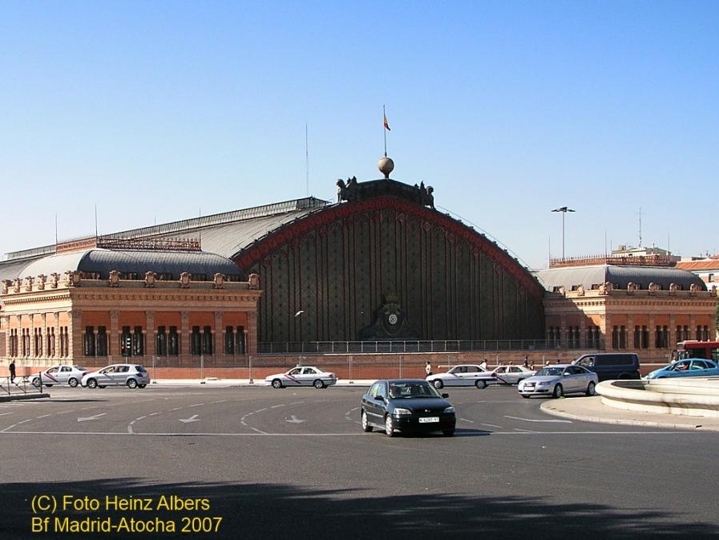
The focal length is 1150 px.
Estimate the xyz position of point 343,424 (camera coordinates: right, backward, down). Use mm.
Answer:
(-492, -35438, 4729)

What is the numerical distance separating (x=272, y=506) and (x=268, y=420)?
64.6 feet

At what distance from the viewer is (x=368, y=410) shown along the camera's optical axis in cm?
3219

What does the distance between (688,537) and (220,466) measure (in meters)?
10.9

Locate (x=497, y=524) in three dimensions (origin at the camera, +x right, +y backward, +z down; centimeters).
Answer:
(187, -1562, 344)

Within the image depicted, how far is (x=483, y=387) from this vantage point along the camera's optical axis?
64247mm

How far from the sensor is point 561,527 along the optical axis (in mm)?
15288

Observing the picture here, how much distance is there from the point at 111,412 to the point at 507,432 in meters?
17.1

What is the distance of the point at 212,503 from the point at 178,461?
6.46 metres

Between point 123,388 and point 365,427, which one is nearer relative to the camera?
point 365,427

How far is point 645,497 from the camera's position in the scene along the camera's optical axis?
58.6 ft

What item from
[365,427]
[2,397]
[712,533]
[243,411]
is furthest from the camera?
[2,397]

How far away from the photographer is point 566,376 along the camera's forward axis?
51.3 m

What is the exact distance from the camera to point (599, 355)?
60433mm

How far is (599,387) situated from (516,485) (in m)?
24.8

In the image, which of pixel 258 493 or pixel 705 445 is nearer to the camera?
pixel 258 493

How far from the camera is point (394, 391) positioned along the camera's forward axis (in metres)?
31.6

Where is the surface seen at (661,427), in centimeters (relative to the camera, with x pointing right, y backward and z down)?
(846, -3231, 440)

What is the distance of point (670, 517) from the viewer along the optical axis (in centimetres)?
1594

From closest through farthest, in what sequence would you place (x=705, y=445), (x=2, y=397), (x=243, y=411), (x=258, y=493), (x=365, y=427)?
(x=258, y=493), (x=705, y=445), (x=365, y=427), (x=243, y=411), (x=2, y=397)

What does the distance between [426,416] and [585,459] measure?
7095mm

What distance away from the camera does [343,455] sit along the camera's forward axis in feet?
82.0
